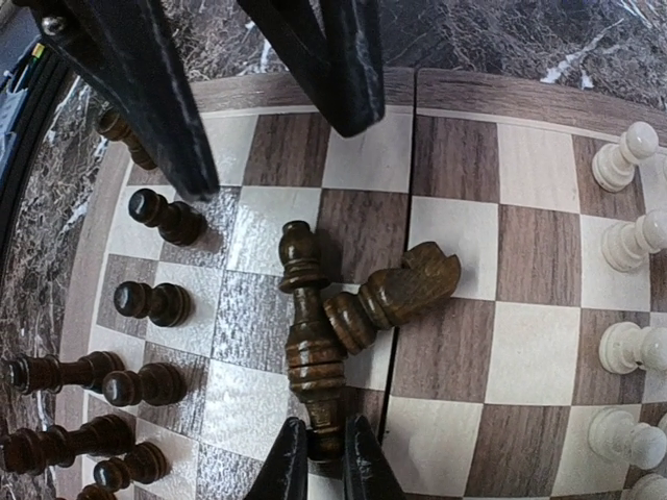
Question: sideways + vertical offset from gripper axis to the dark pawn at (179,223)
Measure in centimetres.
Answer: 5.0 cm left and 4.6 cm up.

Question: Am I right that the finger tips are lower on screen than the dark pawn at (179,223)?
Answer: Yes.

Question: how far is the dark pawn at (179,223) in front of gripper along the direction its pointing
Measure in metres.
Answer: 0.046 m.

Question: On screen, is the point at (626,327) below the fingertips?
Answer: No.

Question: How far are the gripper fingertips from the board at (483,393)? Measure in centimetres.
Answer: 4.7 cm.

